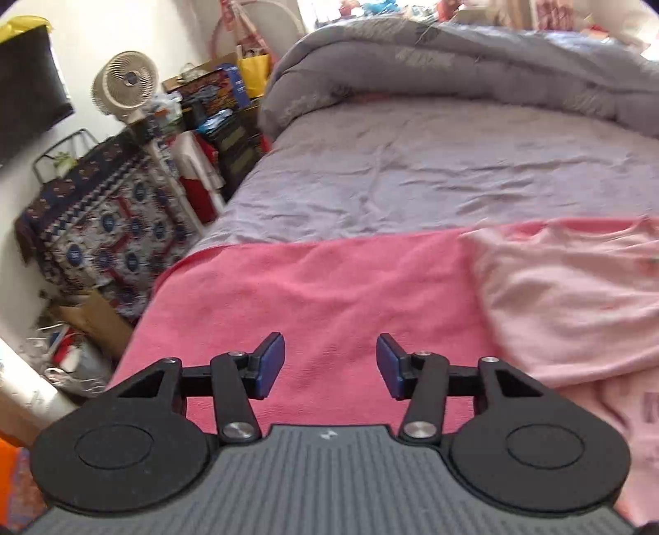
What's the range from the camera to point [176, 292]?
Approximately 12 inches.
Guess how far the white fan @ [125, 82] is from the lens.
Around 31 inches.
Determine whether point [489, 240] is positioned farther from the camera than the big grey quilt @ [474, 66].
nope
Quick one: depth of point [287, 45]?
Close to 70 inches.
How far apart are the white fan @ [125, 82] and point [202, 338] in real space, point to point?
Around 45 inches, point to point.
